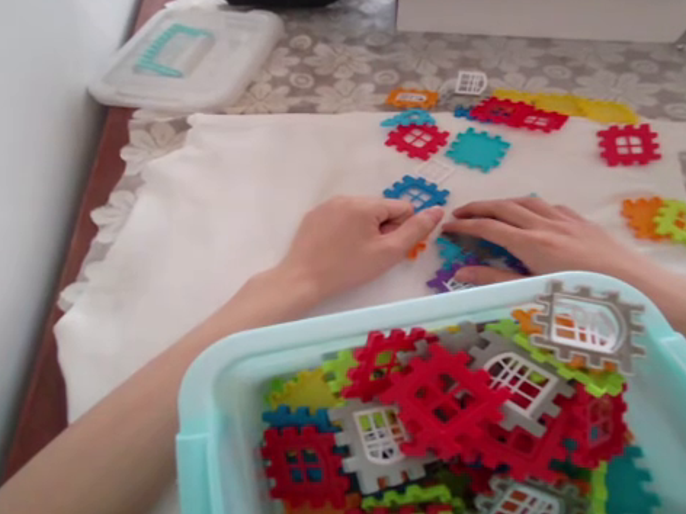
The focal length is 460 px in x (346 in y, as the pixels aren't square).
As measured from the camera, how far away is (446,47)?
535 mm

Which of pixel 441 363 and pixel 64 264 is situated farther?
pixel 64 264

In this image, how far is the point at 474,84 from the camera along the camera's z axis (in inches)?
18.61

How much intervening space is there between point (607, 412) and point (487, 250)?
0.181m

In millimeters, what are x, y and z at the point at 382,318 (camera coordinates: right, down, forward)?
(20, 40, 240)

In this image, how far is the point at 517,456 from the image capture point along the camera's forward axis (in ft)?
0.788

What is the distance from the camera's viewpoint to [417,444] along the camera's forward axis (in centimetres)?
24.4

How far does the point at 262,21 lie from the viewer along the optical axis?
22.00 inches

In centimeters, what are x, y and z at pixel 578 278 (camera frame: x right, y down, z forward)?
(12.4, 1.4, 24.5)

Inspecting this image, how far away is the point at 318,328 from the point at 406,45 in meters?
0.509

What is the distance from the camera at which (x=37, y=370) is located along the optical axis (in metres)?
0.362

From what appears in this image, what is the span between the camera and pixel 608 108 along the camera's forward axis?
0.466 meters

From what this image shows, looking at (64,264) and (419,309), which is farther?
(64,264)

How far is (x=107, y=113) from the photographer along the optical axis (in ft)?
1.636

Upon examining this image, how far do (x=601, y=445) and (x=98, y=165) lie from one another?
50.5 cm

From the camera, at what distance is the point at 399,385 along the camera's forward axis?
0.250 m

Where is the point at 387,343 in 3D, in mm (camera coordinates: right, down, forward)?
(24, 59, 249)

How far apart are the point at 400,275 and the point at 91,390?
253 mm

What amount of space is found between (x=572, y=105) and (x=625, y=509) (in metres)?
0.449

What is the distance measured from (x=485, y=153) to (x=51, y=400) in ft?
1.482
